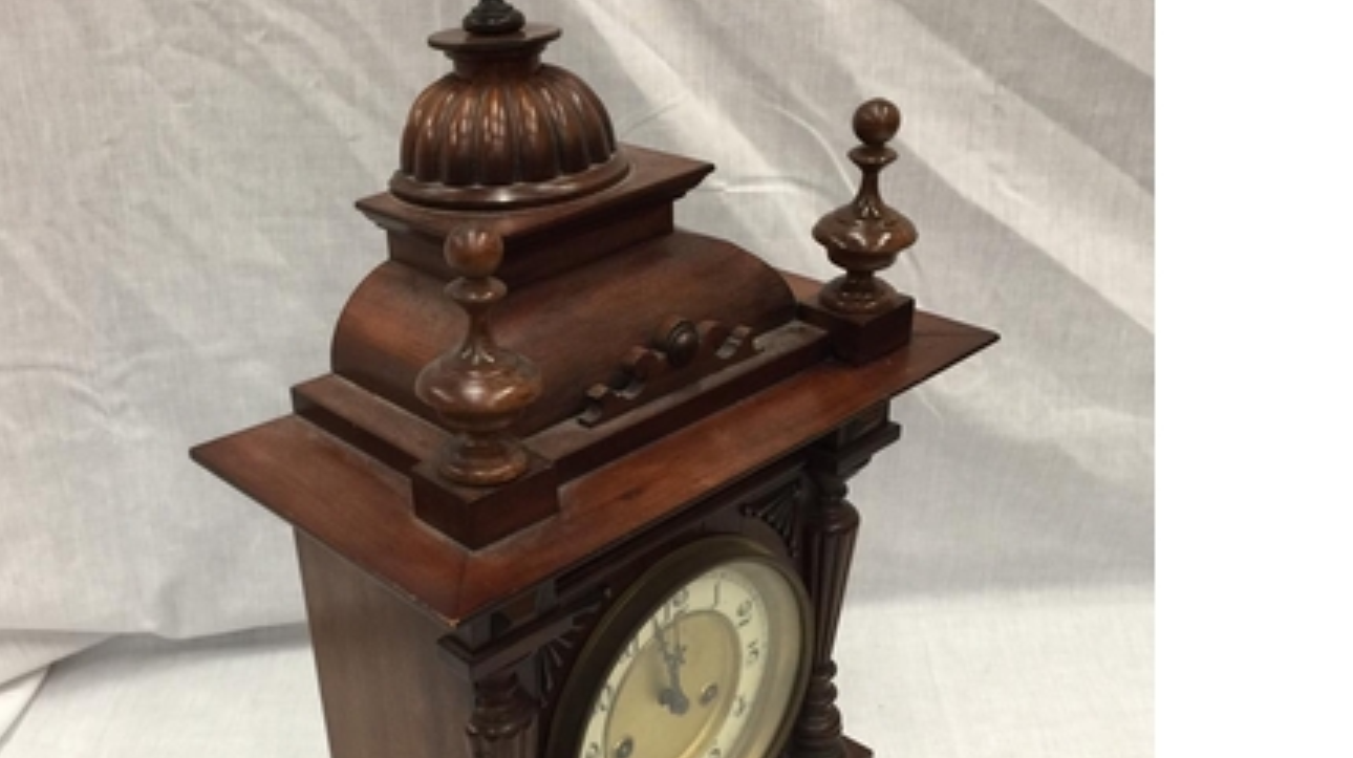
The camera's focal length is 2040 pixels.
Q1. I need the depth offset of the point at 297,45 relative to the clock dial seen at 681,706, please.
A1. 6.5 inches.

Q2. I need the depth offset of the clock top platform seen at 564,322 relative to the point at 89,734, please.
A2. -12.9 inches.

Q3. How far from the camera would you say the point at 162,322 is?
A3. 37.1 inches.

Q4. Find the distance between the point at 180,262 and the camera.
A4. 36.5 inches.

